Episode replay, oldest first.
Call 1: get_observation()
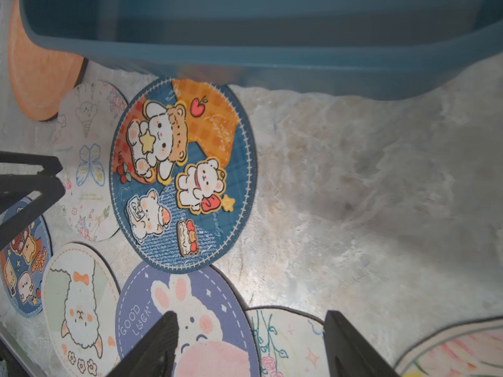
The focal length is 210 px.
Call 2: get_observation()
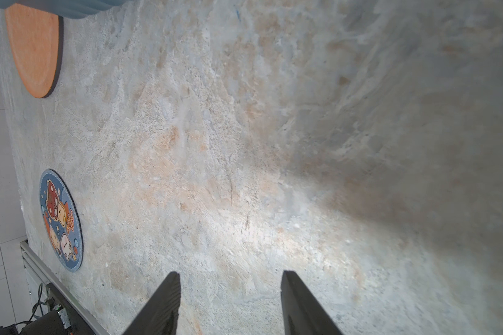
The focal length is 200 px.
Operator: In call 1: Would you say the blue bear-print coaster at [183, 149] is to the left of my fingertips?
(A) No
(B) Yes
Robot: B
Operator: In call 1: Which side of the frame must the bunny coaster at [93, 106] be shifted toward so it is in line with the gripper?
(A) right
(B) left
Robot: A
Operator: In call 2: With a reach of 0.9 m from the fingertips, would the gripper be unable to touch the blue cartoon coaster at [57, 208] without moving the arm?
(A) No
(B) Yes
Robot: A
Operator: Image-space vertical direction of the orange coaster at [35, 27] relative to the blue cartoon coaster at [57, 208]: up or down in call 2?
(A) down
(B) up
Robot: B
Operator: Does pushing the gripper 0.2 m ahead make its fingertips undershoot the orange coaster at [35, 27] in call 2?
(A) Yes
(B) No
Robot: A
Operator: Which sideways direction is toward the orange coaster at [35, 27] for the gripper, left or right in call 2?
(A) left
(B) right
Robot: A
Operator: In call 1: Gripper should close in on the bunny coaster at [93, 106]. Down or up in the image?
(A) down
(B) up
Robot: B
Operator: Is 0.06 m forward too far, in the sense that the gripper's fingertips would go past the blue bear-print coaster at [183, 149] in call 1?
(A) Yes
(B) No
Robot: B
